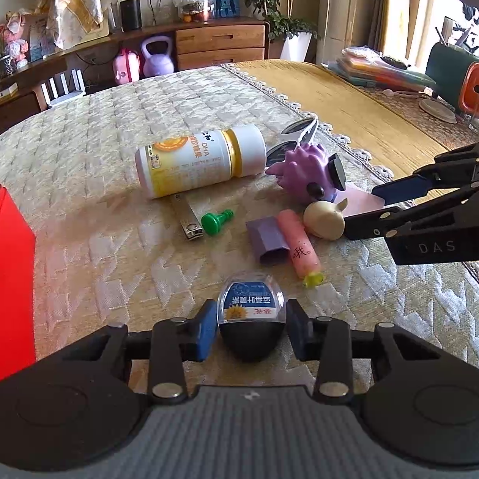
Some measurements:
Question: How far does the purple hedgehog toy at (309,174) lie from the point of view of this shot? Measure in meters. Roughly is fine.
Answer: 0.20 meters

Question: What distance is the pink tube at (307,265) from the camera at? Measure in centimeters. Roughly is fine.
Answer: 18 centimeters

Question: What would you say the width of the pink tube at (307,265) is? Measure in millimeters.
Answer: 15 millimeters

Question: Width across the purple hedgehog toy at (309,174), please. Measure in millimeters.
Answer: 50 millimeters

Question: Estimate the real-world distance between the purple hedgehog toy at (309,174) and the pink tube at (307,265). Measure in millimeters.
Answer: 66 millimeters

